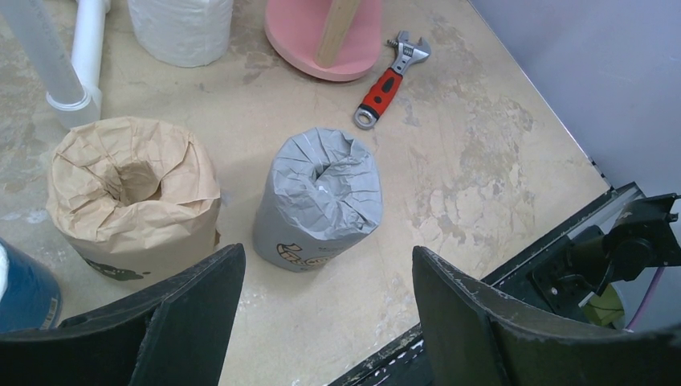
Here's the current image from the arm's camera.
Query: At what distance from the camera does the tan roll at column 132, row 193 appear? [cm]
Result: 27.0 centimeters
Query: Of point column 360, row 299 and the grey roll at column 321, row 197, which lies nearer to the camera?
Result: the grey roll at column 321, row 197
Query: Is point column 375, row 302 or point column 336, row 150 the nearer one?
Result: point column 336, row 150
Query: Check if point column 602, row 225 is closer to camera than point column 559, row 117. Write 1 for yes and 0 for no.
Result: 1
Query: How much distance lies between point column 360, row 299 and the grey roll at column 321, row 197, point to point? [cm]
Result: 16.3 centimeters
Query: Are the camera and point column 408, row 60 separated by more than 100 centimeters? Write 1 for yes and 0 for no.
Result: 0
